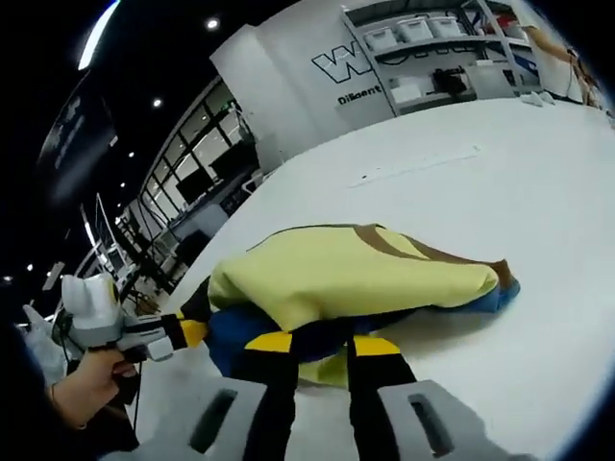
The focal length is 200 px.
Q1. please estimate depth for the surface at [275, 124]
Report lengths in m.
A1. 2.131 m

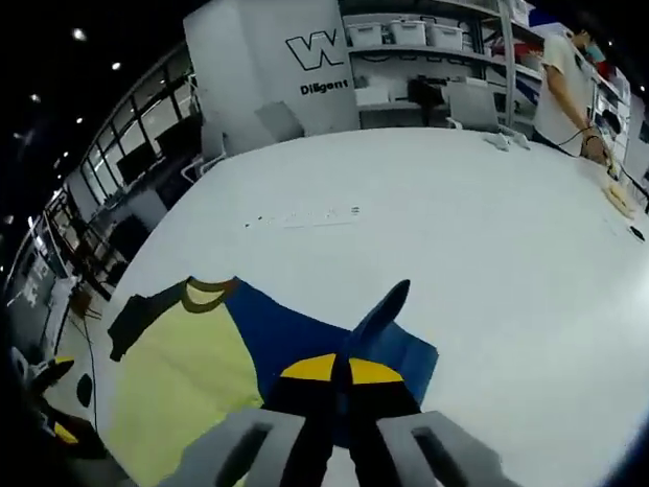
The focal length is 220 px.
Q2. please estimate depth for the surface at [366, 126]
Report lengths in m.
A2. 1.960 m

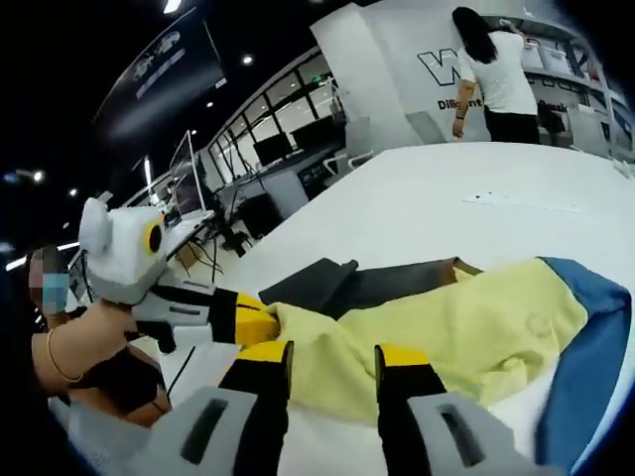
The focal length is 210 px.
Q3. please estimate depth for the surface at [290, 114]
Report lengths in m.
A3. 3.727 m

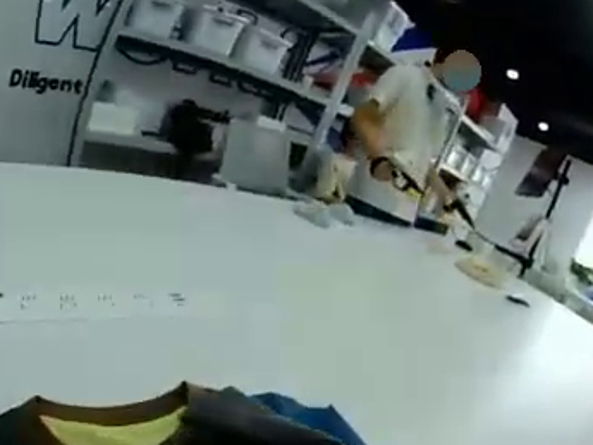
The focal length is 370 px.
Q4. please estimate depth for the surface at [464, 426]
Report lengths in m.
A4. 0.300 m

